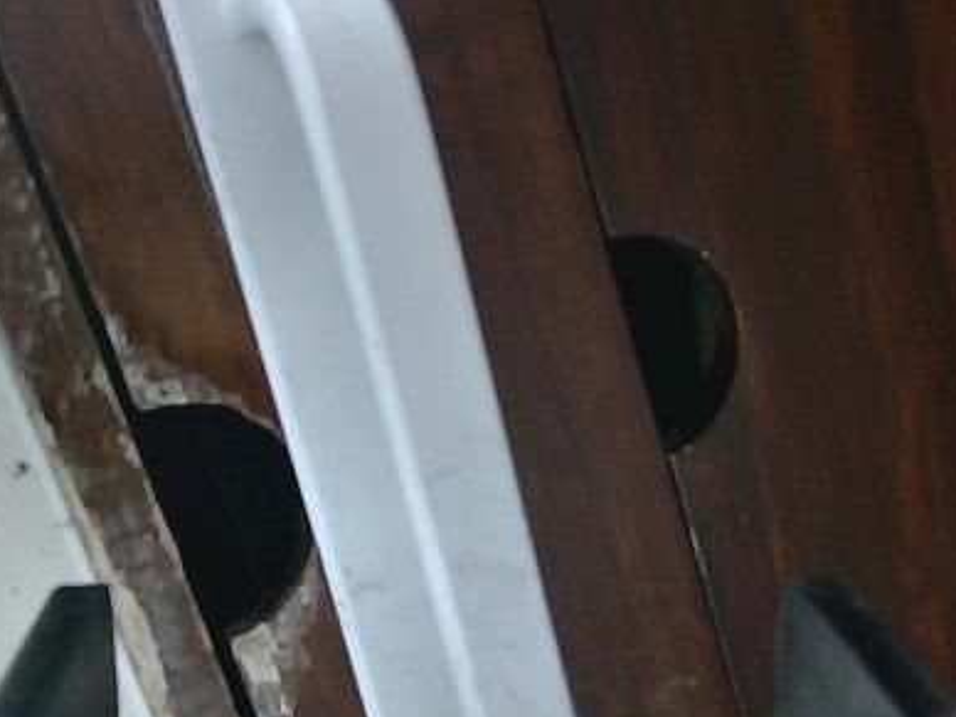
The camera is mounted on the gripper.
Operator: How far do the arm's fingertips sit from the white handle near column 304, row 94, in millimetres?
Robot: I'd put it at 70 millimeters.
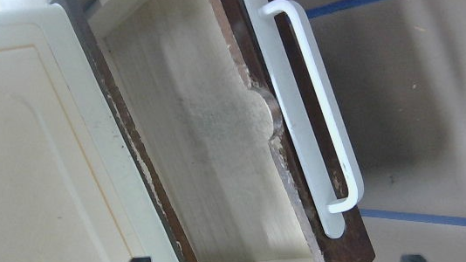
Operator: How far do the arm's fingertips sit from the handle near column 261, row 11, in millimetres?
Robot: I'd put it at 200 millimeters.
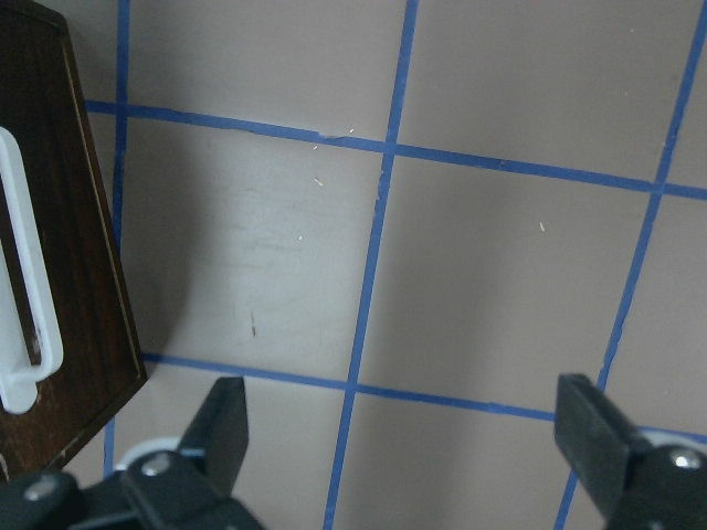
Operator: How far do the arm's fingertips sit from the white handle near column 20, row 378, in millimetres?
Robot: I'd put it at 288 millimeters.
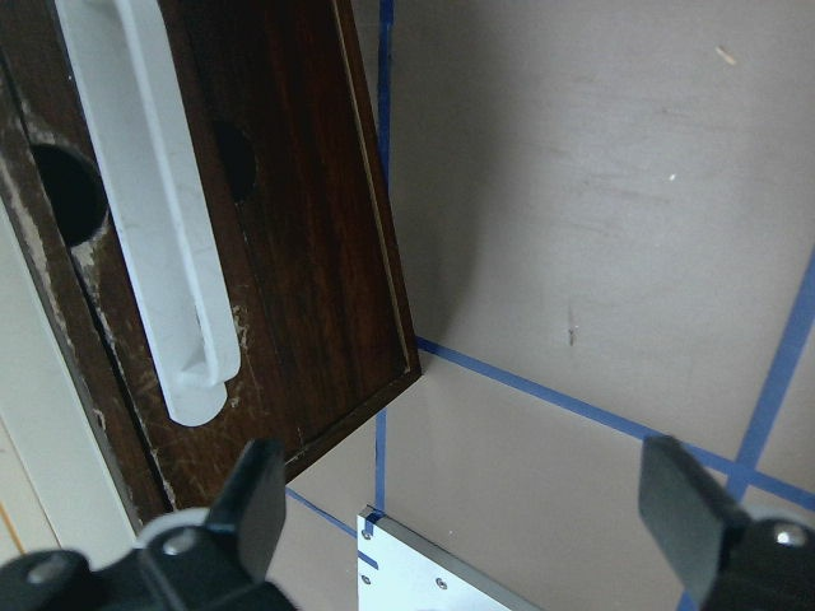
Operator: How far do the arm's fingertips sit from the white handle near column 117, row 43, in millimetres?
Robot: I'd put it at 195 millimeters.
